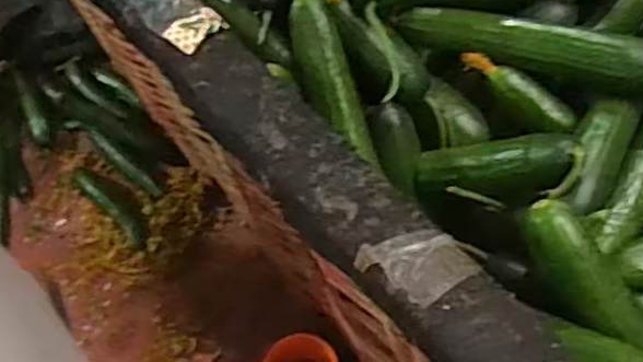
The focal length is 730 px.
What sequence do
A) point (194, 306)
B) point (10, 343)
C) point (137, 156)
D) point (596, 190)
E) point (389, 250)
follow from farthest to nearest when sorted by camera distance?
point (137, 156), point (194, 306), point (10, 343), point (596, 190), point (389, 250)

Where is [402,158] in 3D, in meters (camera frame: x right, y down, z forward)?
(0.054, -0.015, 0.485)

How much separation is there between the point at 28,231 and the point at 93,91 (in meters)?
0.230

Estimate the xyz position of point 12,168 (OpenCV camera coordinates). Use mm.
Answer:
(-427, -17, 1004)

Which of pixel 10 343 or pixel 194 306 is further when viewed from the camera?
pixel 194 306

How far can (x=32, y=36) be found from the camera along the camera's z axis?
111.1cm

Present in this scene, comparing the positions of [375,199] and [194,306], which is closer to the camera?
[375,199]

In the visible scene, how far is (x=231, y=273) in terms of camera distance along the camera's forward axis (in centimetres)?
92.4

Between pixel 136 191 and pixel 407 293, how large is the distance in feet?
2.269

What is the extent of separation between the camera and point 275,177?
0.405 m

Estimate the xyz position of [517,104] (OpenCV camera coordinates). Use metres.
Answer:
(0.131, -0.051, 0.486)

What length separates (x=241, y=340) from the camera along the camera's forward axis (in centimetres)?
88.8

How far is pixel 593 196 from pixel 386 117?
0.136 m

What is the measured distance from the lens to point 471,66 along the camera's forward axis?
49.0 cm

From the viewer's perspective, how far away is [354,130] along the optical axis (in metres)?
0.475

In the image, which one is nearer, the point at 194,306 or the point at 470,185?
the point at 470,185

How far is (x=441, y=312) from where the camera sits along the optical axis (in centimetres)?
34.7

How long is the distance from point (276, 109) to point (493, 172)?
0.457 ft

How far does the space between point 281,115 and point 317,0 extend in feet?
0.290

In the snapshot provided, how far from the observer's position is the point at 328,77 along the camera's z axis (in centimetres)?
46.6

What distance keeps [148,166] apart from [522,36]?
68.2cm

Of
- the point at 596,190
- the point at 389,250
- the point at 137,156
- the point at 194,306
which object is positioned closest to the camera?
the point at 389,250

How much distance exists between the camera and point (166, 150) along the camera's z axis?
1062 mm
